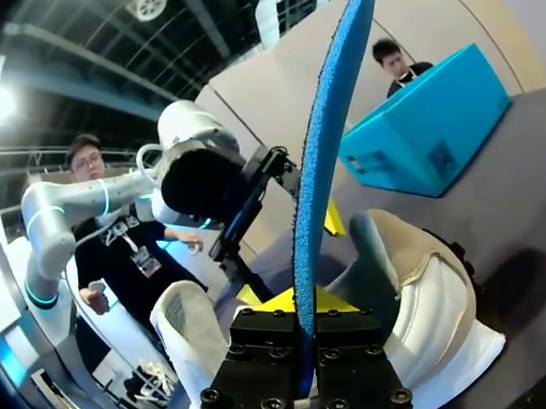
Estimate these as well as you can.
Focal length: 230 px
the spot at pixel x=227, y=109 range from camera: 1576 mm
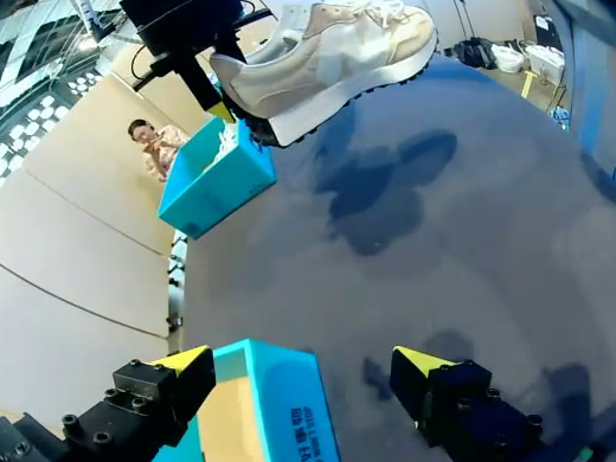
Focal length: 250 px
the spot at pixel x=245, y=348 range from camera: 235 mm
